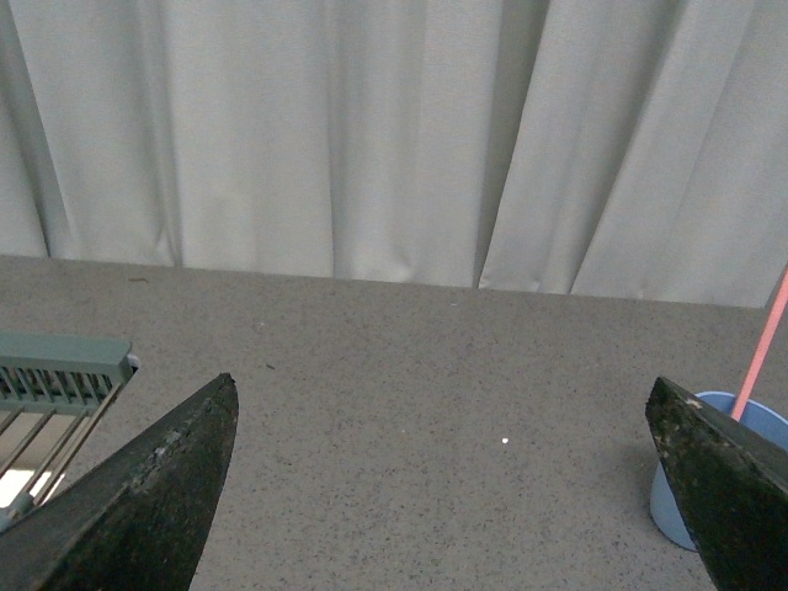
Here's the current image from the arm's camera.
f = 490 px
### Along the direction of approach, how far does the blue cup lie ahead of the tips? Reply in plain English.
0.188 meters from the fingertips.

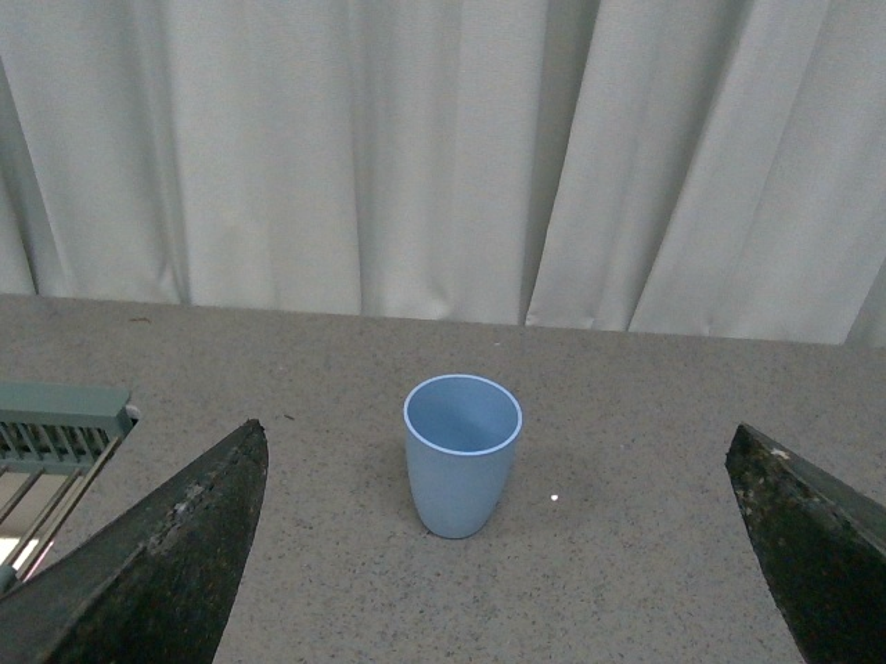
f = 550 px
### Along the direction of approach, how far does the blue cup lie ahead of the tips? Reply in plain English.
0.255 meters from the fingertips.

